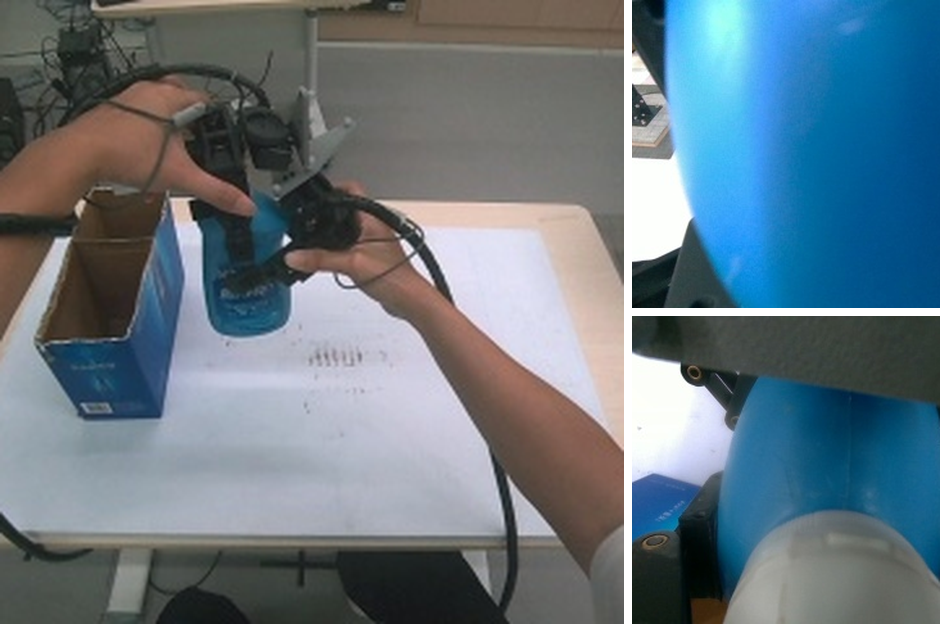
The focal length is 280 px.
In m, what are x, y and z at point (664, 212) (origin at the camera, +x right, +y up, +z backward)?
(-0.487, -0.239, -1.221)

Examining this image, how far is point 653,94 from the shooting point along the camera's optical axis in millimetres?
1820

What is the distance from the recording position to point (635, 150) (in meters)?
1.508

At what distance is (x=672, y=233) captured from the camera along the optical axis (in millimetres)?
1147

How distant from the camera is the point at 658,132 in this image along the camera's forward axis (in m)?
1.561

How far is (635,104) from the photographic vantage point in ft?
5.403

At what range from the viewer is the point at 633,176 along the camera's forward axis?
1.389 metres

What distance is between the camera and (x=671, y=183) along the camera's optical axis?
1326 mm

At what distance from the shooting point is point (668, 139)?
153.1 centimetres

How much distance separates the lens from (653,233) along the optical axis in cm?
116.1
